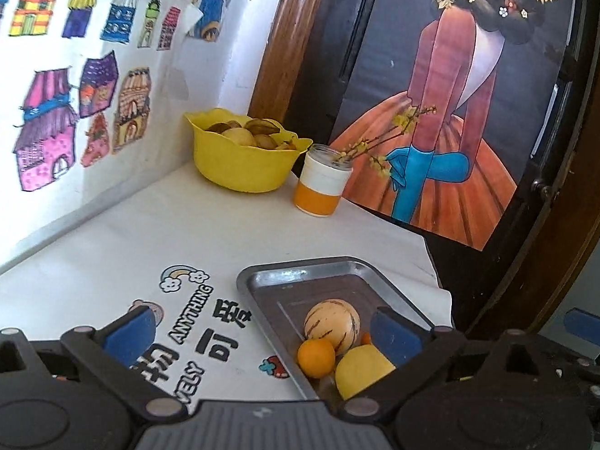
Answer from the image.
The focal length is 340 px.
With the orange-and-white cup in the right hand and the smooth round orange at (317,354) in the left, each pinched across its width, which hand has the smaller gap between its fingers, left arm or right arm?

left arm

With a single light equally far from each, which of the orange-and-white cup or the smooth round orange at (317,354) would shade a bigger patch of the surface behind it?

the orange-and-white cup

